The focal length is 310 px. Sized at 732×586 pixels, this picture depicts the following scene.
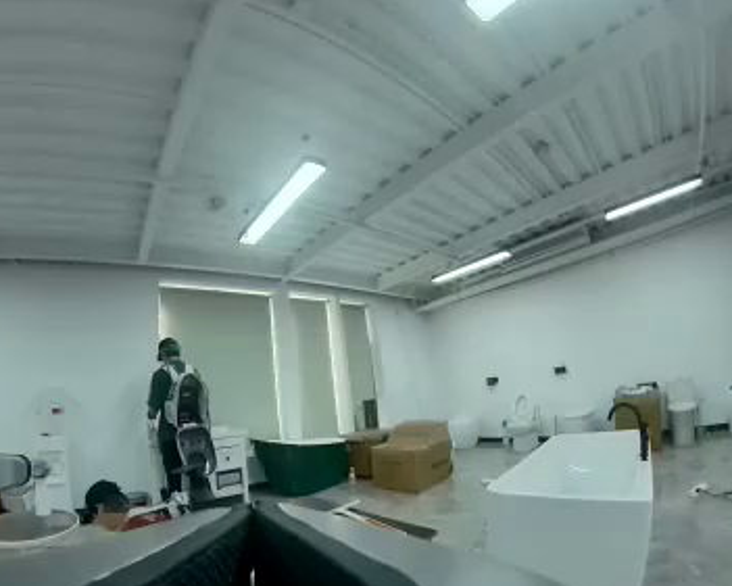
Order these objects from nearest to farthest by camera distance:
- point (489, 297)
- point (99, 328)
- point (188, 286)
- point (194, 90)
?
1. point (194, 90)
2. point (99, 328)
3. point (188, 286)
4. point (489, 297)

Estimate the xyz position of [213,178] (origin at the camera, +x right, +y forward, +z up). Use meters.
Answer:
(-1.199, 2.389, 1.010)

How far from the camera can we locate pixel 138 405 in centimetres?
253.1

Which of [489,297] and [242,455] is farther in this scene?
[489,297]

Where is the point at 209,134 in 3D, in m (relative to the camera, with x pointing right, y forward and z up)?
(-1.016, 1.971, 1.175)

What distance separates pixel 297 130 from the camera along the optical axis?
220.5 cm

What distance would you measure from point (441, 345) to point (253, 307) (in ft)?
12.044

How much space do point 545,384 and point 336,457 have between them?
349.2cm

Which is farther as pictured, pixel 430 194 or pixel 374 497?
pixel 430 194

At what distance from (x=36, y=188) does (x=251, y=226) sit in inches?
75.42

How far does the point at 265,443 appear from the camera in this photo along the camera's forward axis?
3.031 m

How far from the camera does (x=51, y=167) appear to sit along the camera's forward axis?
5.127 feet

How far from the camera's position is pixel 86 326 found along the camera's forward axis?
238.9 centimetres

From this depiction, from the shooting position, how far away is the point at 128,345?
2666 millimetres

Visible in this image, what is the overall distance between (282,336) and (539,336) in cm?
397.1

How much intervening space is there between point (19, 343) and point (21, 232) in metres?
1.174

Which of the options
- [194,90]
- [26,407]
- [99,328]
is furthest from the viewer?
[99,328]

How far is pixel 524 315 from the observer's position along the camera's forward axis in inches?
206.15

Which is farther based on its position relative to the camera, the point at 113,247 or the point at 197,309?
the point at 197,309

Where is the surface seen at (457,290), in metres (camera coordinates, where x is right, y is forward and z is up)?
(1.657, 5.974, 0.055)

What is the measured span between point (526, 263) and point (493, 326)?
1195 millimetres

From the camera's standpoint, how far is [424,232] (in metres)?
4.210

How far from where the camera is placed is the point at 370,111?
2.216 meters
